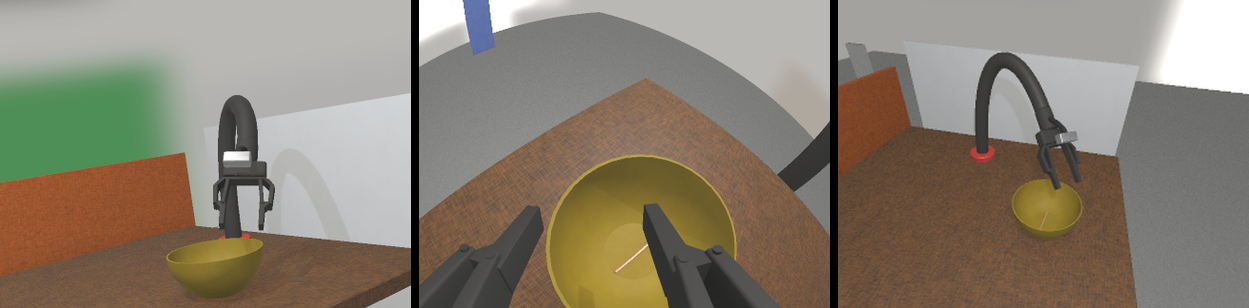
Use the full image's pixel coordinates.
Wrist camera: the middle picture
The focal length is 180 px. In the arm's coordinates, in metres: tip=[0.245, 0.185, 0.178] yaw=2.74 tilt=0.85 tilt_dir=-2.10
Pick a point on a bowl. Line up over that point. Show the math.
Bowl: at (615, 235)
Going straight down, the gripper lands at: (586, 242)
Offset right in the image ≈ 0.036 m
Offset up in the image ≈ 0.011 m
Image right, in the arm's axes = (cos(yaw), sin(yaw)) = (cos(2.74), sin(2.74)) = (-0.920, 0.391)
Image up, in the arm's axes = (-sin(yaw), cos(yaw)) = (-0.391, -0.920)
Move = offset right × image right + offset up × image up = 0.036 × (-0.920, 0.391) + 0.011 × (-0.391, -0.920) = (-0.037, 0.004) m
Target = tip + move = (0.245, 0.185) + (-0.037, 0.004) = (0.208, 0.189) m
Distance to move = √((-0.037)² + 0.004²) = 0.037 m
Already lined up (within 0.02 m)? 0.037 ≥ 0.02, so no
